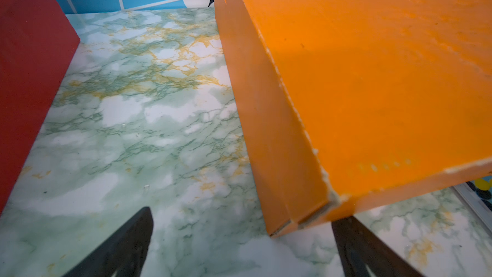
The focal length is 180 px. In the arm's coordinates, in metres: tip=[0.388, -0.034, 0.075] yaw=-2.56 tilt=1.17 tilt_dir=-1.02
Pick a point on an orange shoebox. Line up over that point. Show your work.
Orange shoebox: at (356, 34)
Spot straight below the gripper: (232, 239)
Gap right in the picture ≈ 0.058 m
Gap up in the picture ≈ 0.070 m
Picture right, in the arm's axes = (cos(yaw), sin(yaw)) = (cos(-2.56), sin(-2.56)) = (-0.836, -0.549)
Picture up, in the arm's axes = (-sin(yaw), cos(yaw)) = (0.549, -0.836)
Move = gap right * picture right + gap up * picture up = 0.058 * (-0.836, -0.549) + 0.070 * (0.549, -0.836) = (-0.010, -0.090) m
Goal = tip + move = (0.388, -0.034) + (-0.010, -0.090) = (0.378, -0.124) m
Distance to move = sqrt((-0.010)^2 + (-0.090)^2) = 0.091 m
Lined up before moving (within 0.02 m)? 0.091 >= 0.02, so no
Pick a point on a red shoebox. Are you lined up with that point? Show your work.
Red shoebox: at (20, 37)
Spot straight below the gripper: (232, 239)
Gap right in the picture ≈ -0.197 m
Gap up in the picture ≈ 0.130 m
Picture right, in the arm's axes = (cos(yaw), sin(yaw)) = (cos(-2.56), sin(-2.56)) = (-0.836, -0.549)
Picture up, in the arm's axes = (-sin(yaw), cos(yaw)) = (0.549, -0.836)
Move = gap right * picture right + gap up * picture up = -0.197 * (-0.836, -0.549) + 0.130 * (0.549, -0.836) = (0.236, -0.001) m
Goal = tip + move = (0.388, -0.034) + (0.236, -0.001) = (0.624, -0.035) m
Distance to move = sqrt(0.236^2 + (-0.001)^2) = 0.236 m
Lined up (within 0.02 m)? 0.236 >= 0.02, so no
